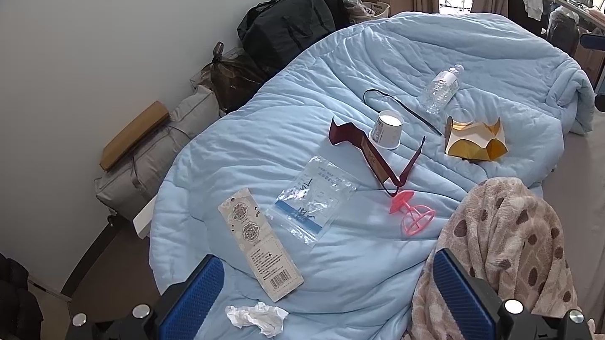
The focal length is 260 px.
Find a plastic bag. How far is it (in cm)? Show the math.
Pixel: (306, 208)
Opposite edges: (290, 184), (334, 216)
Size in pixels = √((334 − 290)² + (216 − 184)²) = 54 px
Real size ≈ 9.4 cm
Depth = focal length × real size / size in pixels = 260 × 9.4 / 54 = 45.3 cm
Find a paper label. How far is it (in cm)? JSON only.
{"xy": [269, 260], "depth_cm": 38.7}
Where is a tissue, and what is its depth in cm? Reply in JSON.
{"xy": [269, 317], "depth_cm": 33.8}
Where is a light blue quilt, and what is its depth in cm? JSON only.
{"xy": [346, 321], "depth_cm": 34.5}
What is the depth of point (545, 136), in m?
0.391
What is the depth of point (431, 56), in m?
0.668
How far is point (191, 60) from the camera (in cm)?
105.5
